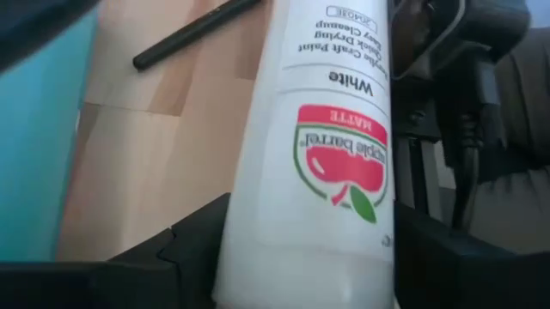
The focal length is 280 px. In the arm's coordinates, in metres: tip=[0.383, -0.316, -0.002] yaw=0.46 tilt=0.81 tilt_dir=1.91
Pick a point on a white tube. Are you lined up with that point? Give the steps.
White tube: pixel (306, 257)
Going straight down, the gripper lands at: (302, 205)
Gap right in the image ≈ -0.008 m
Gap up in the image ≈ -0.024 m
Image right, in the arm's axes = (cos(yaw), sin(yaw)) = (cos(0.46), sin(0.46)) = (0.896, 0.444)
Image up, in the arm's axes = (-sin(yaw), cos(yaw)) = (-0.444, 0.896)
Move = gap right * image right + gap up * image up = -0.008 * (0.896, 0.444) + (-0.024) * (-0.444, 0.896) = (0.003, -0.025) m
Goal = tip + move = (0.383, -0.316) + (0.003, -0.025) = (0.386, -0.341) m
Distance to move = sqrt(0.003^2 + (-0.025)^2) = 0.025 m
Lined up (within 0.02 m)? 0.025 >= 0.02, so no
